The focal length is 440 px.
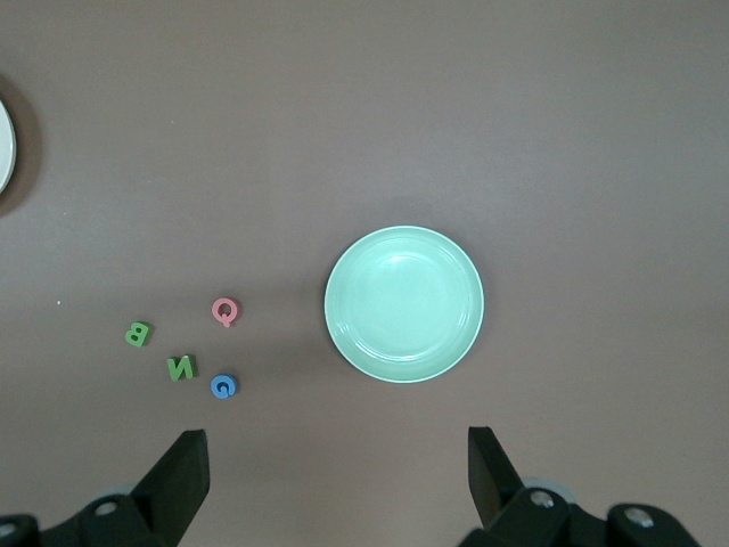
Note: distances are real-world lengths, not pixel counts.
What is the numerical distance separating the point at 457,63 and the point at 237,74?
271mm

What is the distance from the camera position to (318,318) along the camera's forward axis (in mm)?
577

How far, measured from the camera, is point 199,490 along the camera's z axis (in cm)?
14.1

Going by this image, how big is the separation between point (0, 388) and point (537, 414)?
723 mm

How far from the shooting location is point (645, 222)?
556 mm

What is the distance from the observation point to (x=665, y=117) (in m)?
0.541

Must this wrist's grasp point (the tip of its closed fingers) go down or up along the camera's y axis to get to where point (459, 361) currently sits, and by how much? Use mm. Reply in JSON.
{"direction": "down", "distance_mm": 54}

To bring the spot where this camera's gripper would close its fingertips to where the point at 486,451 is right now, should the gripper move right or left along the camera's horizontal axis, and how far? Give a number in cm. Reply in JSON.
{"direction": "right", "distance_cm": 4.5}

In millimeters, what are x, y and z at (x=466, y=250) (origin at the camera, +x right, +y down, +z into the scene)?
(127, -32, 564)

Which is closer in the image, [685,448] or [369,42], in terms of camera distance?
[369,42]

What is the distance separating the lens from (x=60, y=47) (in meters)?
0.542

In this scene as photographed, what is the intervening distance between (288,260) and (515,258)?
11.45 inches

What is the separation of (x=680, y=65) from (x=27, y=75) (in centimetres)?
80.8

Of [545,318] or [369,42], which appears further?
[545,318]

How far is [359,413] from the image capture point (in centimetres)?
58.9

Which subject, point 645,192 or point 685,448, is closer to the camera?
point 645,192

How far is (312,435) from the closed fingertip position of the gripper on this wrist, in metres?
0.462

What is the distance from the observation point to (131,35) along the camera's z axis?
1.770 feet

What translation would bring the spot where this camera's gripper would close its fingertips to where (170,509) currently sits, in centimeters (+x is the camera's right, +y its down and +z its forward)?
(-4.3, 0.4, -4.5)

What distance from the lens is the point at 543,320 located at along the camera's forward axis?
57.2cm

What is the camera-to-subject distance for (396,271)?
56.7 cm

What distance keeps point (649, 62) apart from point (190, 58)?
56.4cm

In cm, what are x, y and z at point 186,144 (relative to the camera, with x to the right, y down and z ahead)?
(-22.9, -16.5, 55.3)

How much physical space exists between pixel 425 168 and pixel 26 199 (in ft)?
1.687

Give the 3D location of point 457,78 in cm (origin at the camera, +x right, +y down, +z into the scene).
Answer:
(11.1, -24.3, 54.0)
